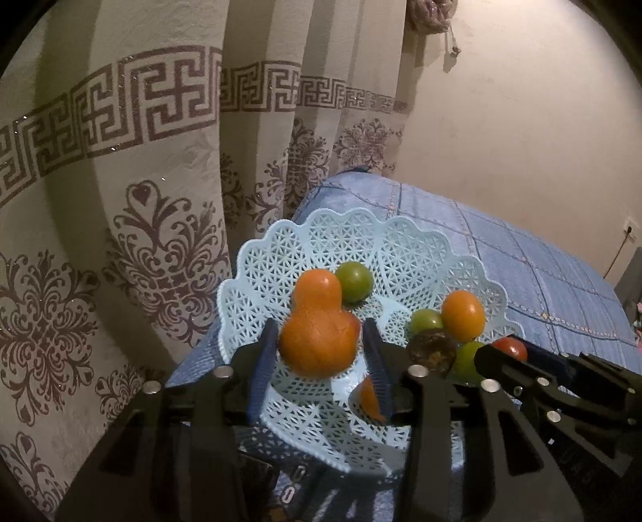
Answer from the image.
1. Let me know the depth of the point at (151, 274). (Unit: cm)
13.5
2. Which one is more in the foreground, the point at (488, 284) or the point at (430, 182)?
point at (488, 284)
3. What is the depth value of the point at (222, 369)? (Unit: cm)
8.0
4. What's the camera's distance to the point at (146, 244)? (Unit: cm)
12.2
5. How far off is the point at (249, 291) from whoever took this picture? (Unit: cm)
16.3
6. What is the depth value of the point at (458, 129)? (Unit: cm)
82.9
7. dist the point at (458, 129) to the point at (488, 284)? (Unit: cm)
99.6
